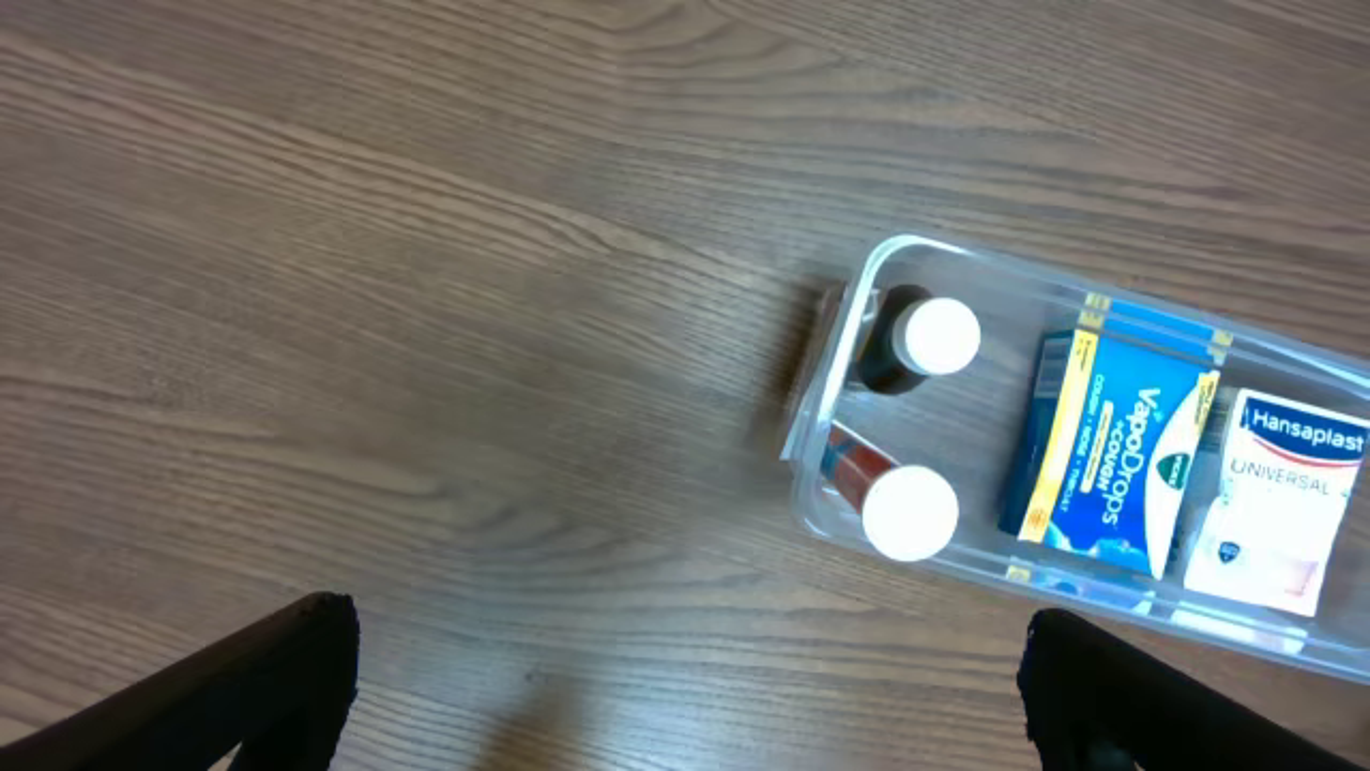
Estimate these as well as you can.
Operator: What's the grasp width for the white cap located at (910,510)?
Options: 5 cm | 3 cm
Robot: 3 cm
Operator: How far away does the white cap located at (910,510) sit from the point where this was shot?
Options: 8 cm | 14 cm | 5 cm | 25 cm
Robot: 25 cm
